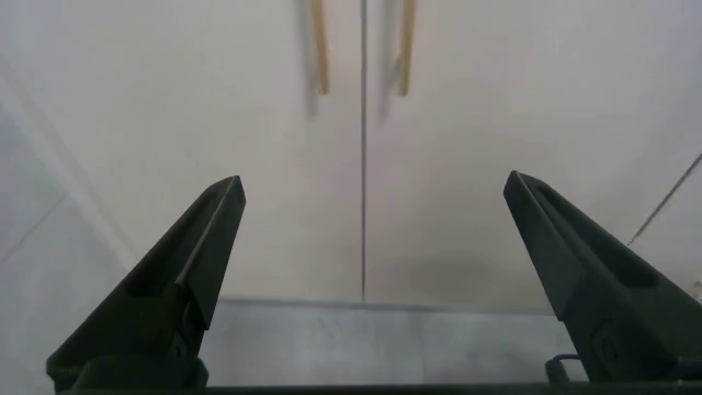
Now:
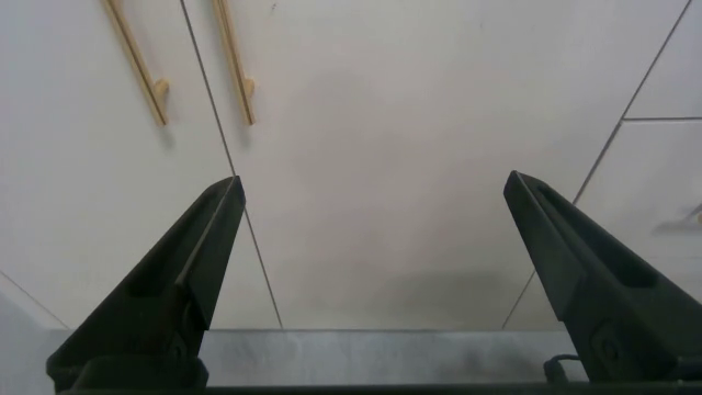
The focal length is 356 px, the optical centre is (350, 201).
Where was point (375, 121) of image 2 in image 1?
[511, 99]
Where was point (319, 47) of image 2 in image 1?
[481, 29]
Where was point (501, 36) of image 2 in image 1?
[648, 22]
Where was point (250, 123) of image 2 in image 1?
[399, 98]
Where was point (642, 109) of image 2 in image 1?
out of view
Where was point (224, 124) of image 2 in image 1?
[372, 99]
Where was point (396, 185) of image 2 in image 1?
[512, 162]
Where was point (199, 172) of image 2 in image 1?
[332, 145]
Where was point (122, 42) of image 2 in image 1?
[309, 19]
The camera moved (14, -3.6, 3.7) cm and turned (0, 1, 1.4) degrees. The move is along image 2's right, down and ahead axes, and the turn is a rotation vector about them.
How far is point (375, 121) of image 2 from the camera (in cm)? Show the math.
Same point in image 1: (511, 99)
Lens distortion: small
With the camera's turn undone = (511, 99) rotated by (0, -1, -1.4) degrees = (501, 96)
Disparity in x = 501 − 375 = 126 px
Pixels from centre = 501 − 350 = 151 px
Depth = (focal length × move right − pixels from centre × move ahead) / disparity = (356 × 14 − 151 × 3.7) / 126 = (4984 − 558.7) / 126 = 4425.3 / 126 = 35.1 cm
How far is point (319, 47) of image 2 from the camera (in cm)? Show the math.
Same point in image 1: (481, 29)
Lens distortion: small
With the camera's turn undone = (481, 29) rotated by (0, -1, -1.4) degrees = (470, 27)
Disparity in x = 470 − 319 = 151 px
Pixels from centre = 470 − 350 = 120 px
Depth = (focal length × move right − pixels from centre × move ahead) / disparity = (356 × 14 − 120 × 3.7) / 151 = (4984 − 444) / 151 = 4540 / 151 = 30.1 cm
